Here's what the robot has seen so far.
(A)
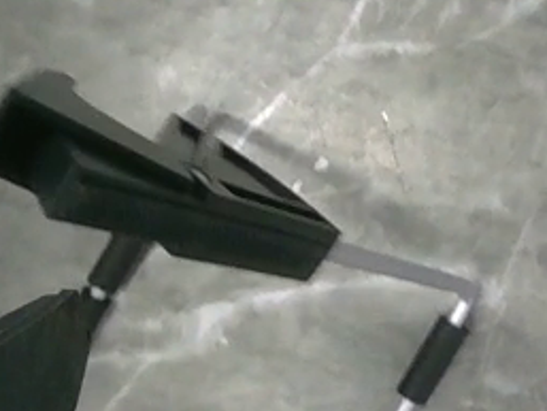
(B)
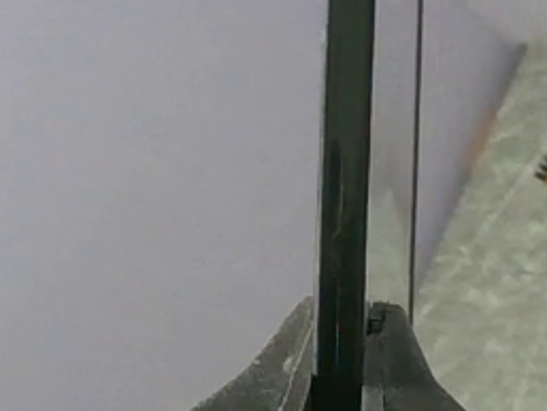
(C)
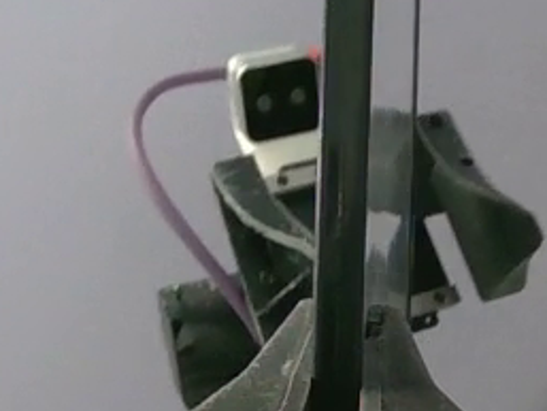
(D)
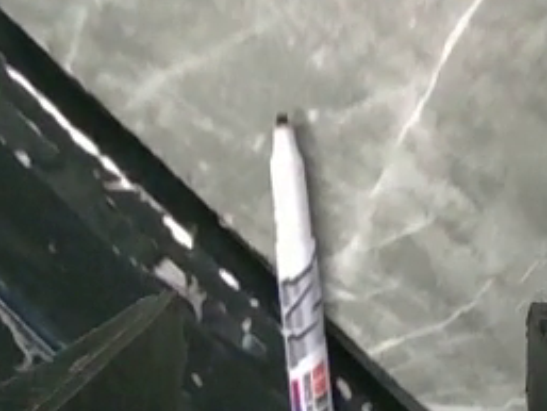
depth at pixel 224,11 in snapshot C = 770 millimeters.
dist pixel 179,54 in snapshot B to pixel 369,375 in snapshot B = 766 millimeters.
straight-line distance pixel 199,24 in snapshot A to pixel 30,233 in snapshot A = 86 millimeters.
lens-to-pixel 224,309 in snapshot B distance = 872 millimeters.
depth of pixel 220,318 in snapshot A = 295 millimeters.
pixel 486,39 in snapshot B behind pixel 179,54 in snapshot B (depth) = 159 millimeters.
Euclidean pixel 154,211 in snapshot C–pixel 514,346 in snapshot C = 362 millimeters.
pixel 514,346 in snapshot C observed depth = 867 millimeters.
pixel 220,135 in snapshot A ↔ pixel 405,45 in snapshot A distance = 64 millimeters.
